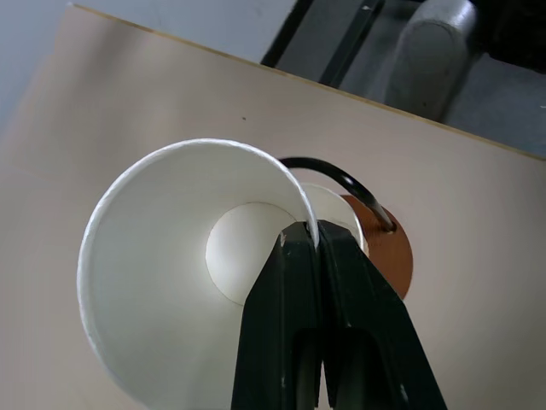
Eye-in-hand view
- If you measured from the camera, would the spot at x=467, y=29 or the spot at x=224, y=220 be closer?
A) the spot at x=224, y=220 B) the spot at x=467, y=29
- A
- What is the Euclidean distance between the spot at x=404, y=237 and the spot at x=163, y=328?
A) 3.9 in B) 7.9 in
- B
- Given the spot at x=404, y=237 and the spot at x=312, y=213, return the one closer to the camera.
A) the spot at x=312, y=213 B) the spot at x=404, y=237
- A
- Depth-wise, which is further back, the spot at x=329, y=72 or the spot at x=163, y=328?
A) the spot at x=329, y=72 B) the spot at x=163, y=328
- A
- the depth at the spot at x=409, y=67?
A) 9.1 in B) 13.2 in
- B
